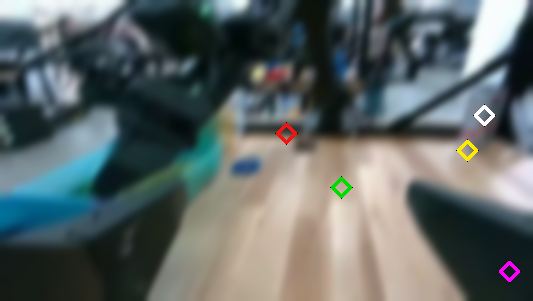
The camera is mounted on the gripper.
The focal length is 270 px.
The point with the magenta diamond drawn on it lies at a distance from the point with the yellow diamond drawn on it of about seventy-two centimetres.
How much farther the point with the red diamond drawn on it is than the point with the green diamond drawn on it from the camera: thirty centimetres.
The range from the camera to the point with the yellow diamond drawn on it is sixty-four centimetres.
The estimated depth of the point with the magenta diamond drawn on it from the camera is six centimetres.
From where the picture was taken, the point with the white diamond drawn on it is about sixty-three centimetres away.
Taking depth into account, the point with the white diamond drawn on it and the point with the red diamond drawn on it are forty-nine centimetres apart.
